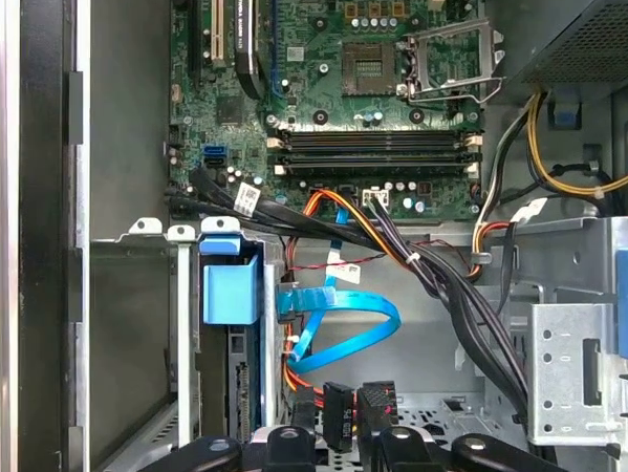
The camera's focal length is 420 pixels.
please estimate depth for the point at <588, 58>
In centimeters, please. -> About 26.0 cm.
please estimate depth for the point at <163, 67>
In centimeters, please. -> About 32.0 cm.
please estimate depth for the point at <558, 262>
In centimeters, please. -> About 21.8 cm.
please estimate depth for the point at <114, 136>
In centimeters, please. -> About 23.8 cm.
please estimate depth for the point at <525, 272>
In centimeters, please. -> About 25.3 cm.
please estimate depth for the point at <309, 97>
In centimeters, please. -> About 33.0 cm.
